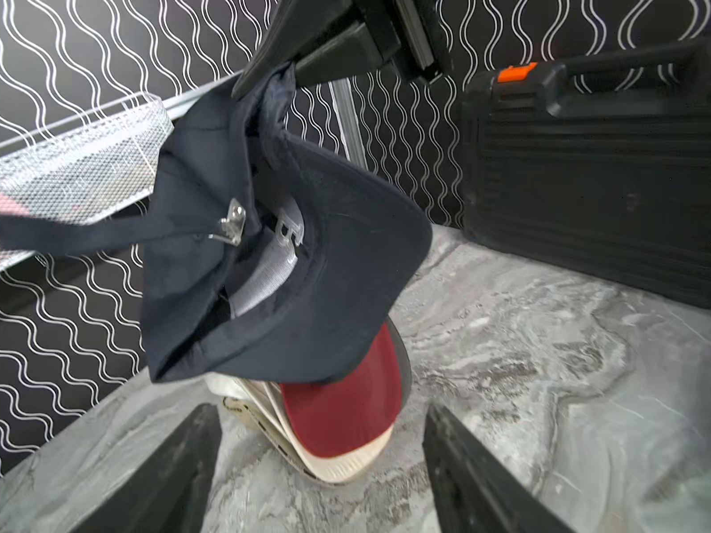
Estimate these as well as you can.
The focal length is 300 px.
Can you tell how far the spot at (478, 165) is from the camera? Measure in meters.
0.521

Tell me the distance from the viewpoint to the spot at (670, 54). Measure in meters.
0.353

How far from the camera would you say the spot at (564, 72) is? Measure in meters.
0.412

